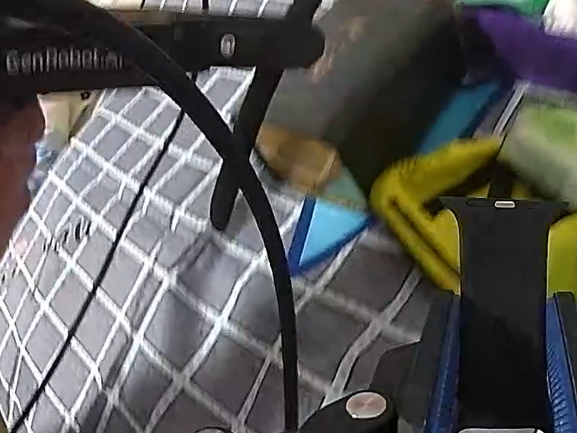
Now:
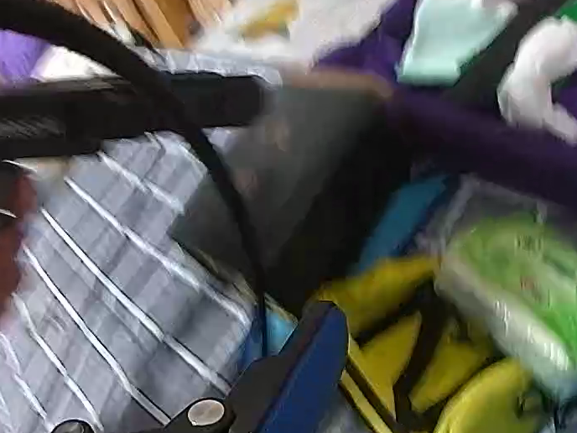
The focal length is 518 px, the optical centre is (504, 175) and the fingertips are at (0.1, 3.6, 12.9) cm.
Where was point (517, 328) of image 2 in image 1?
out of view
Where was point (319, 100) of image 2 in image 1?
[388, 4]
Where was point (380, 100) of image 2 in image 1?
[447, 5]
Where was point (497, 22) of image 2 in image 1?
out of view
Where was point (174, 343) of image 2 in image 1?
[219, 236]
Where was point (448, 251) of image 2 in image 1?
[510, 130]
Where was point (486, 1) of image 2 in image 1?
out of view
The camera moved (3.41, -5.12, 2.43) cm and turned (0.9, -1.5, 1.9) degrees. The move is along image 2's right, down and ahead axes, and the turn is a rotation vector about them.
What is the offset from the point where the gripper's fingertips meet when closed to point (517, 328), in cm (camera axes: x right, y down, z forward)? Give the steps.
In image 1: out of view, so can't triangulate
Depth by eye ≈ 18.2 cm
Right of the camera ≈ 0.5 cm
Down from the camera ≈ 5.6 cm
Offset = (right, down, depth) - fingertips = (0.5, 5.6, 18.2) - (0.1, 3.6, 12.9) = (0.4, 2.0, 5.3) cm
Between the fingers? no
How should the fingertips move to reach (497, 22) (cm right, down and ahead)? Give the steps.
In image 1: out of view, so can't triangulate
Depth by eye ≈ 31.2 cm
Right of the camera ≈ -0.4 cm
Down from the camera ≈ -9.5 cm
Offset = (right, down, depth) - fingertips = (-0.4, -9.5, 31.2) - (0.1, 3.6, 12.9) = (-0.5, -13.1, 18.3) cm
Between the fingers? no
